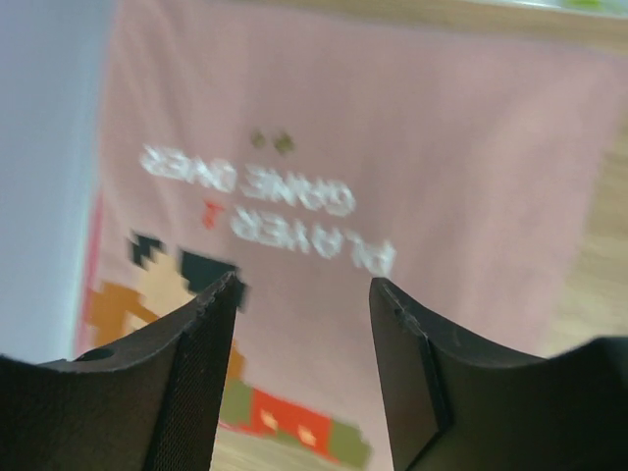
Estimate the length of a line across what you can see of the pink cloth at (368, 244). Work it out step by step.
Physical size ≈ 28.5 cm
Opposite edges: (103, 208), (565, 271)
Size in the image = sqrt((565 - 103)^2 + (271 - 208)^2) = 466 px
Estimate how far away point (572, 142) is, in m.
0.196
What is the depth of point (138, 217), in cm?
25.5
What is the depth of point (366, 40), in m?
0.214
